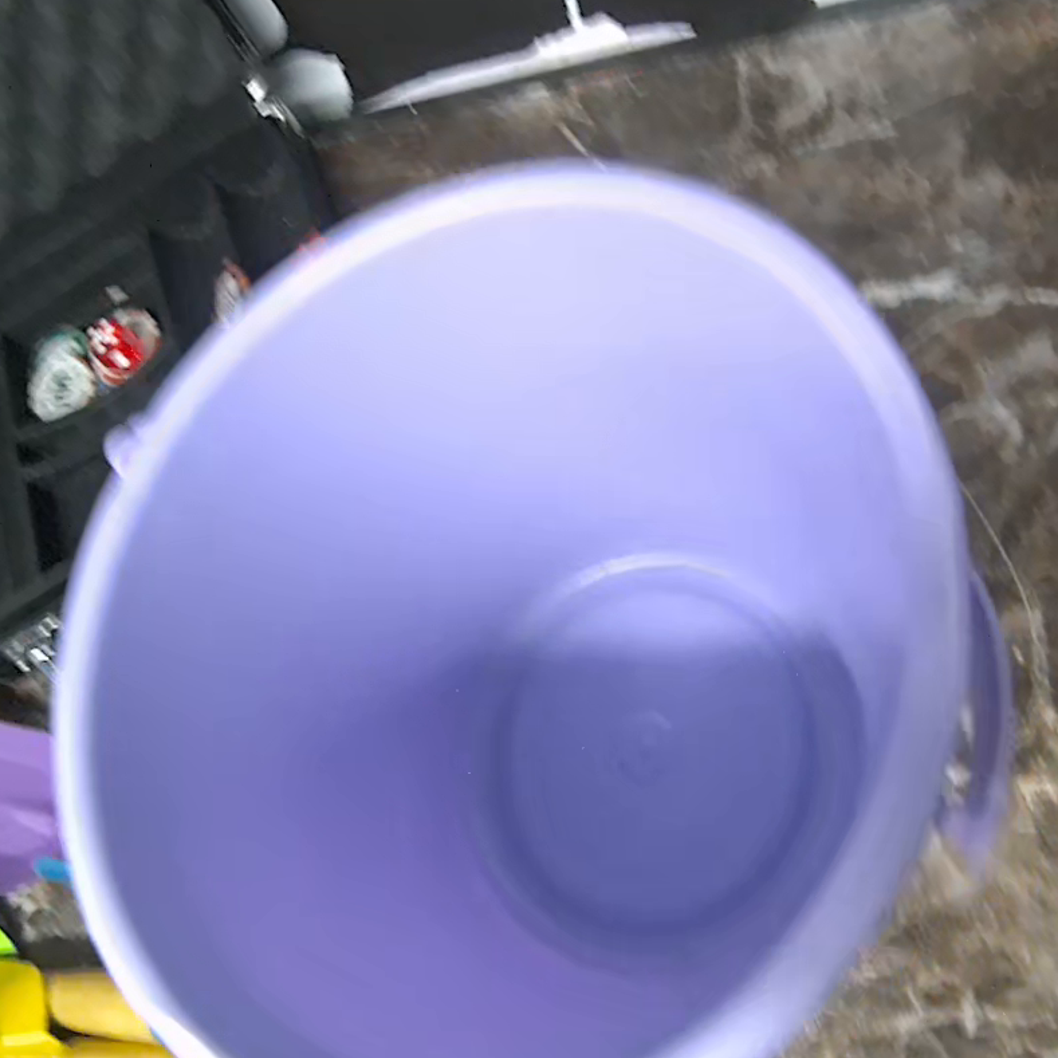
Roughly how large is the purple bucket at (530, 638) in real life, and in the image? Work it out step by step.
Actual size ≈ 20.2 cm
Edges: (150, 1021), (880, 323)
Size in pixels = √((880 - 150)² + (1021 - 323)²) = 1010 px
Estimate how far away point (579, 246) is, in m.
0.235
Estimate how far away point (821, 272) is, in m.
0.202
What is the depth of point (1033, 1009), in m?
0.302
